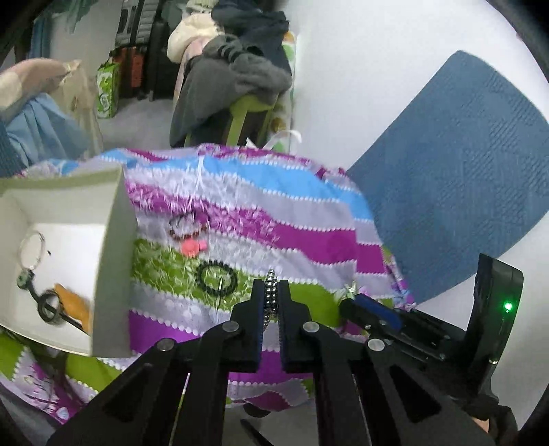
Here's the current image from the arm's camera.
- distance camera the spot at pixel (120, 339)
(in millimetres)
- About 146 mm.
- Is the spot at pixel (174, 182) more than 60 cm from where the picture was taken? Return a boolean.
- False
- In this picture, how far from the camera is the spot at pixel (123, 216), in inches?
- About 7.2 in.
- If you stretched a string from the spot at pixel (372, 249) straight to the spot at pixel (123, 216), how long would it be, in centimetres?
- About 40.3 cm.
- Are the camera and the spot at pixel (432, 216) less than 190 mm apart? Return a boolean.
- False
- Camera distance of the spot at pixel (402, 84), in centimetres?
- About 33.0 cm.
